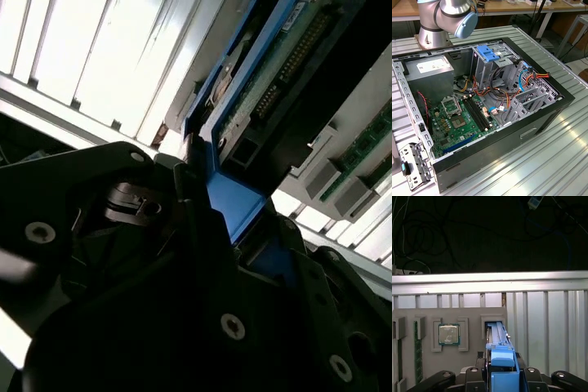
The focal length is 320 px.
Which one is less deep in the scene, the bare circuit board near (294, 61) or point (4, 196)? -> point (4, 196)
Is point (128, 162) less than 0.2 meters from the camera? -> yes
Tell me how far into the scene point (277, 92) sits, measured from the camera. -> 0.112 meters
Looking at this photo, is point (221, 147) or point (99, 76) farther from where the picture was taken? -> point (99, 76)
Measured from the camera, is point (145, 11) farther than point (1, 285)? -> yes
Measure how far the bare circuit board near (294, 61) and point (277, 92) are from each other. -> 0.011 meters
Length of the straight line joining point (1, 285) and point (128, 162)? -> 0.053 meters
